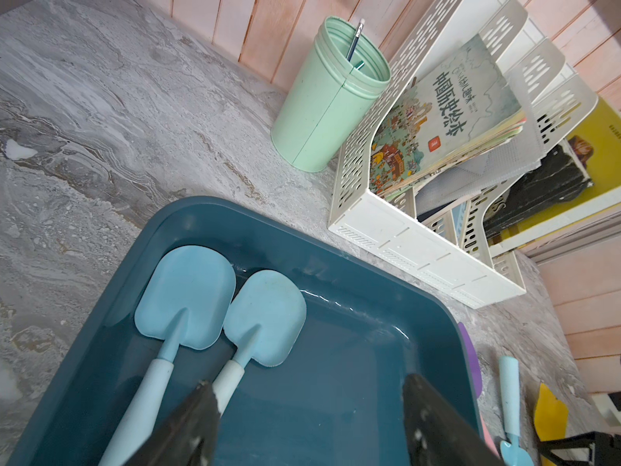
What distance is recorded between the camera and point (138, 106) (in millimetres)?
314

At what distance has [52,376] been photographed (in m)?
0.18

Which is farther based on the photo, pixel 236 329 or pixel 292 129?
pixel 292 129

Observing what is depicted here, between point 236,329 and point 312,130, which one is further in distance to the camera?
point 312,130

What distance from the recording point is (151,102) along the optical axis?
0.33 metres

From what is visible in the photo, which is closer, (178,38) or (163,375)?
(163,375)

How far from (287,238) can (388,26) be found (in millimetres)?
381

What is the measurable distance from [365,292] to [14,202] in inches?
13.07

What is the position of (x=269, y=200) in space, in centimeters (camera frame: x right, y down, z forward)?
(-5.4, -4.0, 34.9)

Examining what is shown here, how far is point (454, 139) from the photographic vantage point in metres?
0.30

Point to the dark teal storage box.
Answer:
(202, 206)

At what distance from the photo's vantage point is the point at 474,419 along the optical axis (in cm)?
25.3

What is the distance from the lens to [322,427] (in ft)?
0.82

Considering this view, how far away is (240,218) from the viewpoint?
0.24m

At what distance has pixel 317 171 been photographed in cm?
41.8

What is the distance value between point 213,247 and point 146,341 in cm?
9.3

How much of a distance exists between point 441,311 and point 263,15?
0.49 m

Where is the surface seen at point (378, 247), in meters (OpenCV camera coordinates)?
(0.100, 0.020, 0.383)
